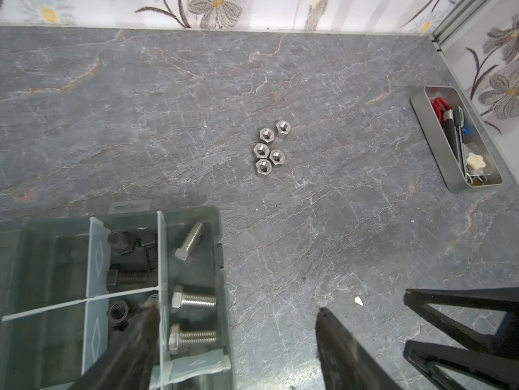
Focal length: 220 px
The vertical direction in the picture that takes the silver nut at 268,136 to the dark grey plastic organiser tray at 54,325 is down.
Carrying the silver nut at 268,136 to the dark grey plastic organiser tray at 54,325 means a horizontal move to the left in the frame.
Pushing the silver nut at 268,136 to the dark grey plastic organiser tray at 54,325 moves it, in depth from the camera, closer
